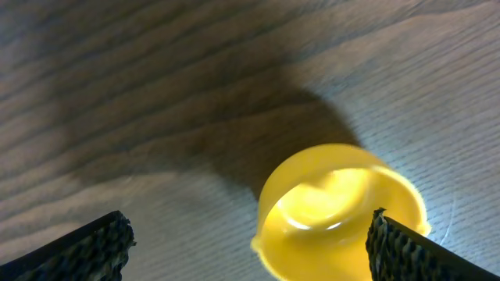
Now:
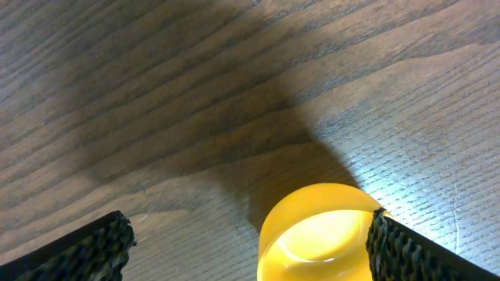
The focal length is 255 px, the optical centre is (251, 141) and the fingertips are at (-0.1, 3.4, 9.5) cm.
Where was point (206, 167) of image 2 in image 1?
[198, 125]
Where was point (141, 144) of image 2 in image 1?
[126, 98]
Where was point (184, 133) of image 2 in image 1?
[175, 87]
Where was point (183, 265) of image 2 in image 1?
[170, 233]
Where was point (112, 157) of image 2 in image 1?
[90, 112]
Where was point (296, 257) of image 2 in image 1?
[296, 224]
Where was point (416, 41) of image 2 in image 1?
out of view
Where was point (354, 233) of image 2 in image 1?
[357, 197]
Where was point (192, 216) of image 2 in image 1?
[181, 180]
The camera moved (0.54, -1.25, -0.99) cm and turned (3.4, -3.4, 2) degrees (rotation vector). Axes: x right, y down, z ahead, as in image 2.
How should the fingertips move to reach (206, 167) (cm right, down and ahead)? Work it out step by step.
Same point in image 1: (198, 125)
Lens distortion: small
Without the rotation = (198, 125) rotated by (-3.4, 3.4, -2) degrees = (213, 142)
Disparity in y = 142 - 167 = -25 px
Pixels from centre = 142 - 141 = 1 px
Depth = (focal length * move down - pixels from centre * move ahead) / disparity = (255 * (-1.25) - 1 * (-0.99)) / (-25) = (-318.75 - (-0.99)) / (-25) = -317.76 / (-25) = 12.7 cm
Right of the camera = (x - centre x) * depth / focal length = (206 - 251) * 12.7 / 255 = -2.2 cm
Down from the camera = (y - centre y) * depth / focal length = (167 - 141) * 12.7 / 255 = 1.3 cm
Offset = (right, down, depth) - fingertips = (-2.2, 1.3, 12.7) - (-0.1, 3.4, 9.5) = (-2.1, -2.1, 3.2) cm
Between the fingers? no
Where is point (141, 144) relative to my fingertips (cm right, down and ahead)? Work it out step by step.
Same point in image 1: (126, 98)
Lens distortion: small
Without the rotation = (126, 98) rotated by (-3.4, 3.4, -2) degrees = (144, 118)
Disparity in y = 118 - 144 = -26 px
Pixels from centre = 118 - 141 = -23 px
Depth = (focal length * move down - pixels from centre * move ahead) / disparity = (255 * (-1.25) - (-23) * (-0.99)) / (-26) = (-318.75 - 22.77) / (-26) = -341.52 / (-26) = 13.1 cm
Right of the camera = (x - centre x) * depth / focal length = (141 - 251) * 13.1 / 255 = -5.7 cm
Down from the camera = (y - centre y) * depth / focal length = (144 - 141) * 13.1 / 255 = 0.2 cm
Offset = (right, down, depth) - fingertips = (-5.7, 0.2, 13.1) - (-0.1, 3.4, 9.5) = (-5.6, -3.2, 3.6) cm
Between the fingers? no
